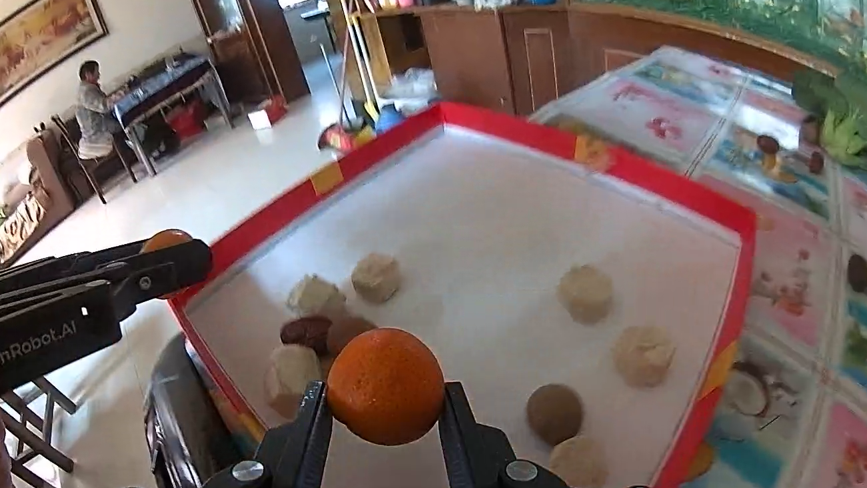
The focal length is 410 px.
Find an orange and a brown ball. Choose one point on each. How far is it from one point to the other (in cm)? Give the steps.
Orange: at (387, 381), depth ≈ 10.2 cm
Brown ball: at (554, 408), depth ≈ 13.4 cm
Offset across the image ≈ 6.3 cm
Depth offset = 13.4 - 10.2 = 3.2 cm
Total distance = √(offset across the image² + depth offset²) = √(6.3² + 3.2²) = 7.1 cm
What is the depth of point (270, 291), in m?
0.24
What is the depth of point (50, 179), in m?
2.79
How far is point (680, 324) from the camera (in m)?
0.16
